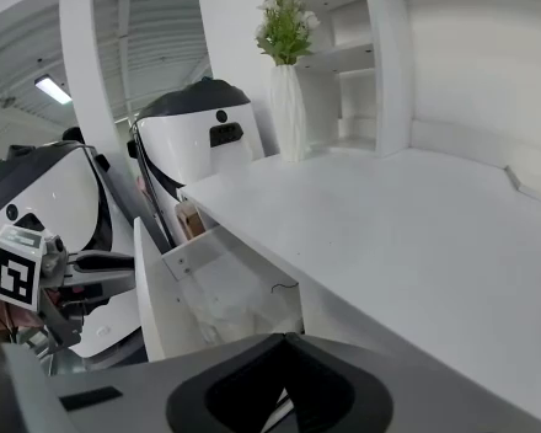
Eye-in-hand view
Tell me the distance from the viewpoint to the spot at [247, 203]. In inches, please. Approximately 10.2 in
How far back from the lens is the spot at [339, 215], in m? Approximately 0.185 m
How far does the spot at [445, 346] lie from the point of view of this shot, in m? Approximately 0.055 m
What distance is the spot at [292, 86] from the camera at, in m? Approximately 0.352 m
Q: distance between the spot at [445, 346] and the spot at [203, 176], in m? Approximately 0.811 m
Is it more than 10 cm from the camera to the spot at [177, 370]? No
